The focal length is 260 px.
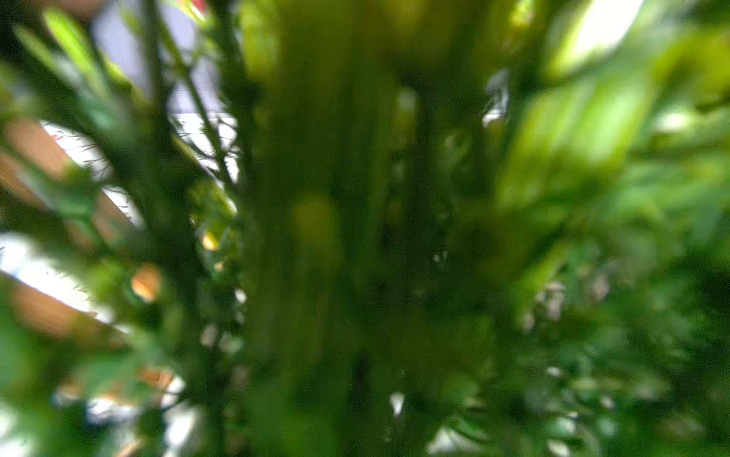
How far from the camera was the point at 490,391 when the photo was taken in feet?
0.27

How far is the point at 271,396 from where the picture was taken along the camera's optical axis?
61mm

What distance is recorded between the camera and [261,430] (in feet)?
0.20

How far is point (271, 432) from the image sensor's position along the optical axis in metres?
0.06

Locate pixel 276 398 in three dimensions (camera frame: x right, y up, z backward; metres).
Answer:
(-0.021, -0.038, -0.061)

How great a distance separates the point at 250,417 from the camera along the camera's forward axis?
2.40 inches

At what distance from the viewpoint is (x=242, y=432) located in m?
0.06

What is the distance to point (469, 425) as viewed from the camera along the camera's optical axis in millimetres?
80

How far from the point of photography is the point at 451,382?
2.77 inches

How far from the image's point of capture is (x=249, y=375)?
0.206ft
